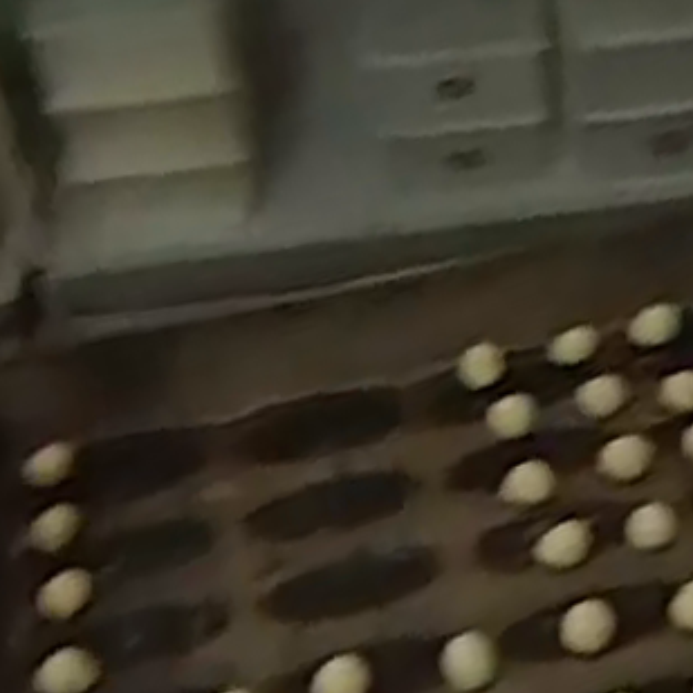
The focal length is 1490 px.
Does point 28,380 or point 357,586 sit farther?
point 28,380

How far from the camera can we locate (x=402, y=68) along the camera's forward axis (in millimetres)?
2221

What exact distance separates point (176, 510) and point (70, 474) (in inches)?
2.49

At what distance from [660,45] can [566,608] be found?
1698 millimetres

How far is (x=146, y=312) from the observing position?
247.1cm

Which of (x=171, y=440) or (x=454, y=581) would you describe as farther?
(x=171, y=440)

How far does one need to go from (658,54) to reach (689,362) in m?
1.533

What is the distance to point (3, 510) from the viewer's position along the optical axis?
797mm

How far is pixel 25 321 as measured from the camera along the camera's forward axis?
2.355m

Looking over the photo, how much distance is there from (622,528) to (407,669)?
147mm

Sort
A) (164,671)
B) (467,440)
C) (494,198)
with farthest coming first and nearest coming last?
(494,198)
(467,440)
(164,671)

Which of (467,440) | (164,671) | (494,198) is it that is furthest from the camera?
(494,198)

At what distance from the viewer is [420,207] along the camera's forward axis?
2.272 m

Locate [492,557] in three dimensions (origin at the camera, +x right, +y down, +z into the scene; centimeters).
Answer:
(7.6, 11.0, 76.8)

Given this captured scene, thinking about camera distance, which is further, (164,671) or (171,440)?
(171,440)

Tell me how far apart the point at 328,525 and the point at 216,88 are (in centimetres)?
157.7

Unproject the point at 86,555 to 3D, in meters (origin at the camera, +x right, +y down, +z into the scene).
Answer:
(-0.138, 0.111, 0.803)

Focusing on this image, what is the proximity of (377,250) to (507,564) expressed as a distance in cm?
159.3

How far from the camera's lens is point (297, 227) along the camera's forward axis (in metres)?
2.384

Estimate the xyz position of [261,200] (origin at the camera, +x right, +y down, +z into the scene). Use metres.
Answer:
(-0.133, -0.230, 2.393)

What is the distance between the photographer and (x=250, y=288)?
2.433 metres

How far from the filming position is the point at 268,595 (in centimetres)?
75.6

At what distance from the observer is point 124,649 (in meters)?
0.754
